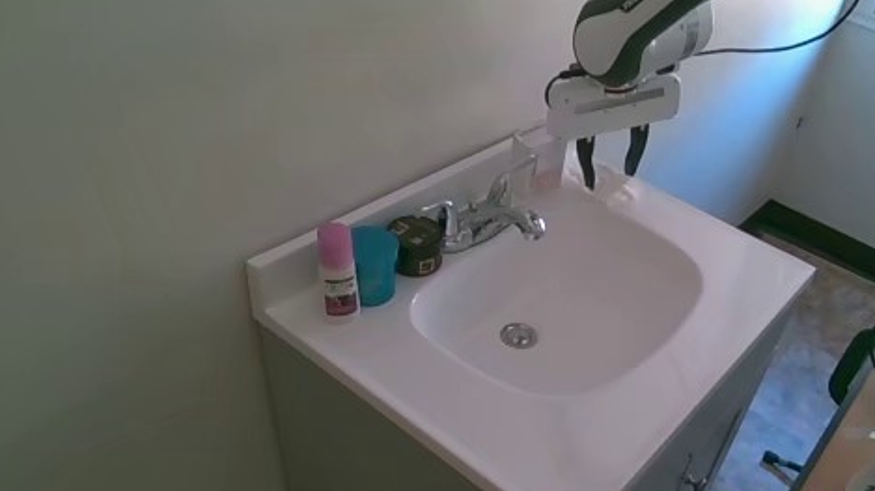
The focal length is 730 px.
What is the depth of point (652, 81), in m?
1.017
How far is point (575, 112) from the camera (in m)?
1.018
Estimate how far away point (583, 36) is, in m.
0.843
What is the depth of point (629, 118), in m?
1.057
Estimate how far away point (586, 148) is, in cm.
107.3
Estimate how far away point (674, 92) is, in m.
1.052
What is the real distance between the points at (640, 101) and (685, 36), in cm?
18.3
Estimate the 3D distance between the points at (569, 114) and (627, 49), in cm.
21.0
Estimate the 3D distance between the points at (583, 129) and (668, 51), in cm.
20.4
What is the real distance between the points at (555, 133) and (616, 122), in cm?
9.5
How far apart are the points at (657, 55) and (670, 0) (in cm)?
10.4
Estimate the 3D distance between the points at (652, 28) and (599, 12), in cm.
7.3
